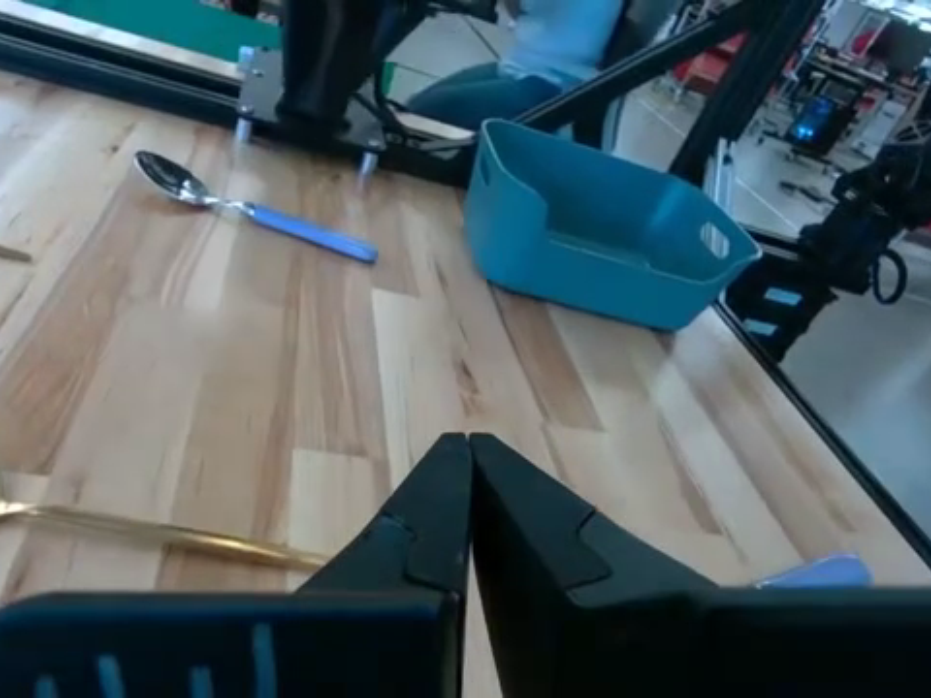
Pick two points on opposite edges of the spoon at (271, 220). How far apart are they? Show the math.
Physical span ≈ 16.3 cm
Edge pixels: (136, 164), (370, 262)
Span in the image = √((370 - 136)² + (262 - 164)²) = 254 px
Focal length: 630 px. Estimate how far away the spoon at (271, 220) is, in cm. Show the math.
Distance = focal length × physical span / span in the image = 630 × 16.3 / 254 = 40.4 cm
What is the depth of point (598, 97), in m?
0.545
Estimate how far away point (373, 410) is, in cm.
31.1
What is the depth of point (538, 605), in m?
0.067
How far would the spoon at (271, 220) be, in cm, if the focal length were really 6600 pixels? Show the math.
Distance = focal length × physical span / span in the image = 6600 × 16.3 / 254 = 423.5 cm
